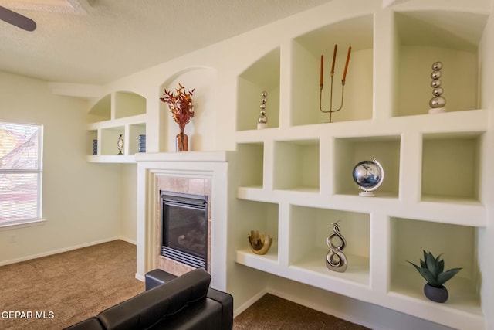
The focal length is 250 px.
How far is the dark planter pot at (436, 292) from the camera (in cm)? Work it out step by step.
Edges: (423, 291), (448, 296)
Physical size ≈ 15.5 cm
Size in pixels = √((448 - 423)² + (296 - 291)²) = 25 px
Depth = focal length · physical size / size in pixels = 250 · 15.5 / 25 = 155.0 cm
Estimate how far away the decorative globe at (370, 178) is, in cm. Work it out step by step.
Edges: (368, 160), (368, 196)
Physical size ≈ 26.2 cm
Size in pixels = 196 - 160 = 36 px
Depth = focal length · physical size / size in pixels = 250 · 26.2 / 36 = 181.9 cm
